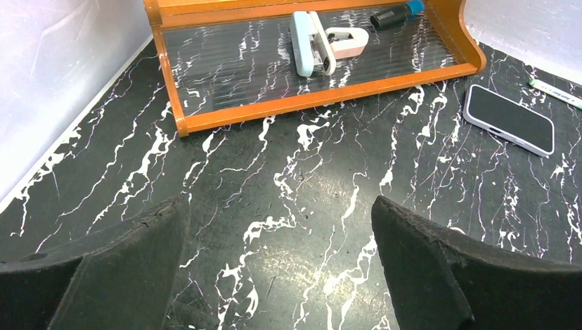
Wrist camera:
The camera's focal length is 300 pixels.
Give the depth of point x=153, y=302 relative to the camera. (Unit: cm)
10.9 centimetres or so.
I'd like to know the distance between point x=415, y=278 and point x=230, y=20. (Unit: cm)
Roughly 44.4 centimetres.
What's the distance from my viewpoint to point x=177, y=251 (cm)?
About 13.3 centimetres from the camera.
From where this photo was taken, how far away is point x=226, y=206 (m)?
Approximately 0.355 metres.
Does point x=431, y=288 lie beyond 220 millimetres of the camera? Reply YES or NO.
NO
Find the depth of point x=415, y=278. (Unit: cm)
Around 10.1 centimetres.
